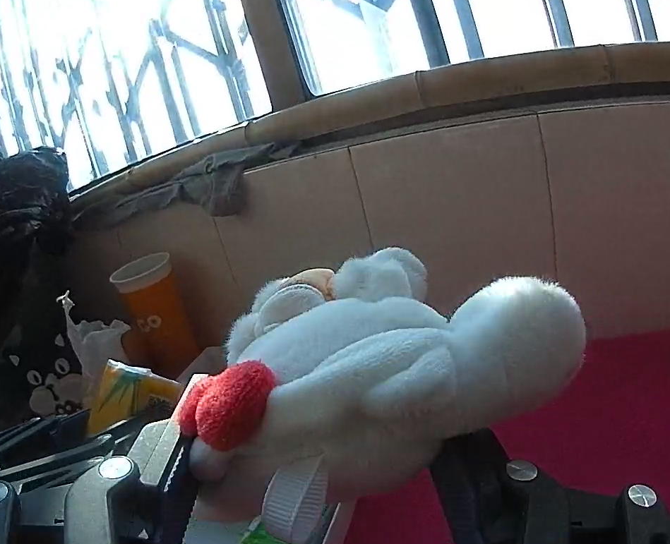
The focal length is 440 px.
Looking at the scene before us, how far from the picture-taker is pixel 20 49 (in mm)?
747

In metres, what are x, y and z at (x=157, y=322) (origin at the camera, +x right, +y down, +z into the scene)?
(-0.230, 0.066, 0.532)

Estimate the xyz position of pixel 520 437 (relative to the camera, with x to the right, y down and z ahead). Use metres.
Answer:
(0.165, 0.144, 0.340)

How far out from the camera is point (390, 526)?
294 millimetres

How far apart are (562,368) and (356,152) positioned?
0.399 meters

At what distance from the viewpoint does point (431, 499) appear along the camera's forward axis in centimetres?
31.0

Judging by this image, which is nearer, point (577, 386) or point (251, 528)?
point (251, 528)

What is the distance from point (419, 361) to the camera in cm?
8.2

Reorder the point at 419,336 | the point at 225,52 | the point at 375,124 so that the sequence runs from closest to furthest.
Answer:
the point at 419,336, the point at 375,124, the point at 225,52

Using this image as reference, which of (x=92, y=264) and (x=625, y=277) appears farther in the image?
(x=92, y=264)

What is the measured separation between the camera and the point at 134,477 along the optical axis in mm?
72

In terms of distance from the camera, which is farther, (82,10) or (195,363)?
(82,10)

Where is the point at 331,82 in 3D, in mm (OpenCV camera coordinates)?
(-3, -278, 596)

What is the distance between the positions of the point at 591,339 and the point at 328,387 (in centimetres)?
45.4

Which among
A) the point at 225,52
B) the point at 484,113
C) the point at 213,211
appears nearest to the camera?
the point at 484,113

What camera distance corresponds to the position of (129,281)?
0.503 m

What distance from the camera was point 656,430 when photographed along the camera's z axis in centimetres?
28.1

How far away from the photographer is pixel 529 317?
76 mm

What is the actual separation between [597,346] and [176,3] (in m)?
0.813

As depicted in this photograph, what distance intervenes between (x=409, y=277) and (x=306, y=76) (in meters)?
0.498

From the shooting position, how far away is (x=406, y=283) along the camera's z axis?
0.138 meters

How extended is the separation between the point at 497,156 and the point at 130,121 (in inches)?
26.59

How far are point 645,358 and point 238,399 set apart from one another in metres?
0.451
